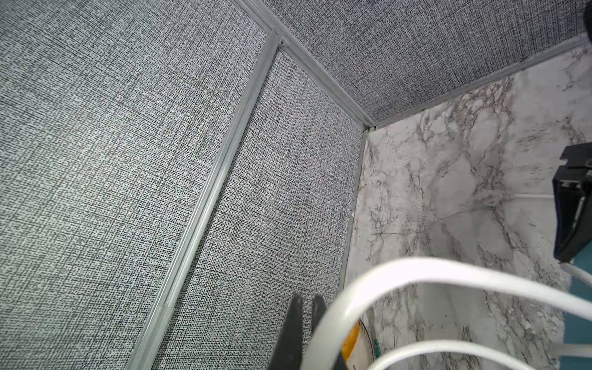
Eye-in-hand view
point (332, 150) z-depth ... 750 mm.
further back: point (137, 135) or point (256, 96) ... Point (256, 96).
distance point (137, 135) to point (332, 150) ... 555 mm.
